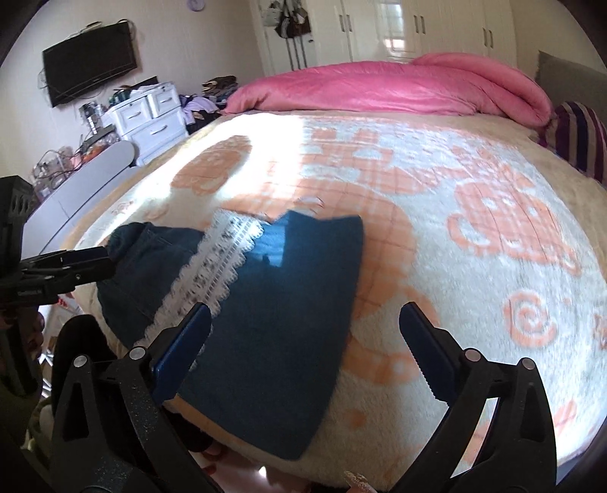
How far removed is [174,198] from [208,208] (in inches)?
4.66

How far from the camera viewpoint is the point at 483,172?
0.323 metres

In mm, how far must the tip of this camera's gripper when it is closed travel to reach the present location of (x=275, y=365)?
71

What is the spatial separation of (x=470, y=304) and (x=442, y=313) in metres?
0.032

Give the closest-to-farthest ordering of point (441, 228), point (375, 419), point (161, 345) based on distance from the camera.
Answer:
point (161, 345)
point (375, 419)
point (441, 228)

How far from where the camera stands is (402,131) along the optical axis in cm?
50.6

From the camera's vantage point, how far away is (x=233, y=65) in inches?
85.70

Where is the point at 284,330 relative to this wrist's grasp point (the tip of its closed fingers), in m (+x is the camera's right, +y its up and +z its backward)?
(-0.017, -0.036, -0.054)

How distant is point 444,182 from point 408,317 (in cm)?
31.2

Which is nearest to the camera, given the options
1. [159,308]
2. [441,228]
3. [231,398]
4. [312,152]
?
[231,398]

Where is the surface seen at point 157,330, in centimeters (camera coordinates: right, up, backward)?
(-15.1, -9.1, -19.6)

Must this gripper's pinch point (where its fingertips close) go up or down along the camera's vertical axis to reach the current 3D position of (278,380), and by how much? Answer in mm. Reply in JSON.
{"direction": "down", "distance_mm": 67}

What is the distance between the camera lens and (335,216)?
0.296 m

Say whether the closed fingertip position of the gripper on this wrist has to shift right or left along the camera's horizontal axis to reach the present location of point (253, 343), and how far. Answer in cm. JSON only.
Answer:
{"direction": "left", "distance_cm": 4.2}

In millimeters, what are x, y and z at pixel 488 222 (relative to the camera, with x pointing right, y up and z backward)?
(245, 27, -236)

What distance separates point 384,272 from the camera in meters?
0.218

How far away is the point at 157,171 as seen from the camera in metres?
0.564

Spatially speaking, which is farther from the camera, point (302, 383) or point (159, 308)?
point (159, 308)

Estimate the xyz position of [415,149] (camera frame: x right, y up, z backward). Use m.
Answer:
(0.234, 0.194, -0.416)

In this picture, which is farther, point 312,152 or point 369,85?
point 369,85

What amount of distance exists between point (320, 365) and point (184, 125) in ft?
6.204

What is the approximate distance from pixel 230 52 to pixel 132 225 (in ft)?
9.767

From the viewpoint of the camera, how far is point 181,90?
1.647m

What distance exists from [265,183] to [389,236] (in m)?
0.230

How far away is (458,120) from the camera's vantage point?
1.949ft

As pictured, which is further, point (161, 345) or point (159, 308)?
point (159, 308)

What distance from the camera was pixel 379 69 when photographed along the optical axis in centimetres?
87.6
